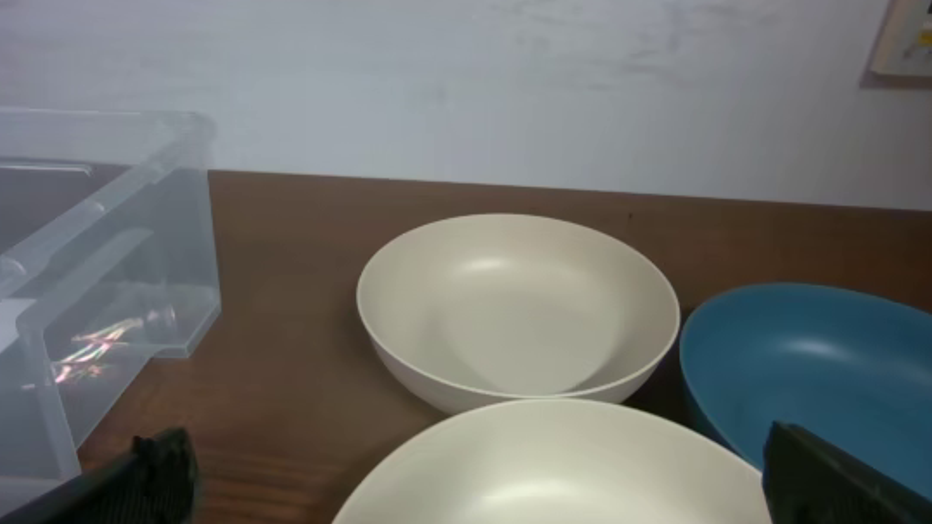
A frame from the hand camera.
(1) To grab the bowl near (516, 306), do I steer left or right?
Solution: Hmm, right.
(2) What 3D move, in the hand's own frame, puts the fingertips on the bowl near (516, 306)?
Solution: Go 1.4 inches to the right, 5.5 inches down and 11.6 inches forward.
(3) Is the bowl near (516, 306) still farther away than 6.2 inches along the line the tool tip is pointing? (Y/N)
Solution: Y
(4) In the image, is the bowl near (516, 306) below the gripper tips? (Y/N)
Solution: N.
